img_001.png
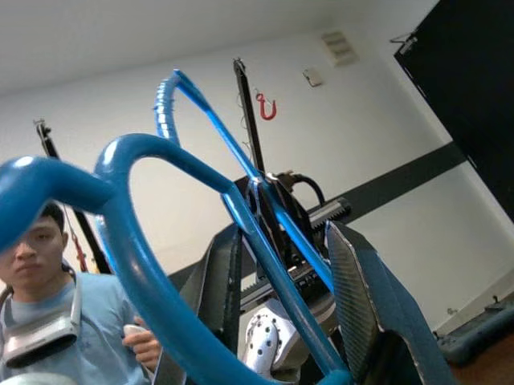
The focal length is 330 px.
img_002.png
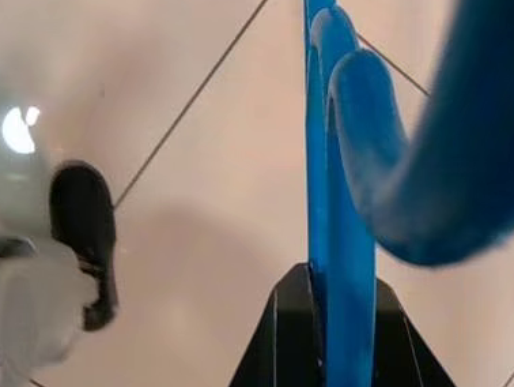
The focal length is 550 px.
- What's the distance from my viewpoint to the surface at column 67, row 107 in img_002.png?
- 619 millimetres
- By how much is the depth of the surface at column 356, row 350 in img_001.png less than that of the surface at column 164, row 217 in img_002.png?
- 582 millimetres
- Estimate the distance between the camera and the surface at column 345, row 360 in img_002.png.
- 70 millimetres
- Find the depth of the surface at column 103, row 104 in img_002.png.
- 622 millimetres
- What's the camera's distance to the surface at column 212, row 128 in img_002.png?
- 649 millimetres
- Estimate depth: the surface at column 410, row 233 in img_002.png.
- 55 millimetres
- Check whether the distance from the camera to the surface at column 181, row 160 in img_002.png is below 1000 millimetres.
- yes
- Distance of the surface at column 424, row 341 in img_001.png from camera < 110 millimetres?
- yes
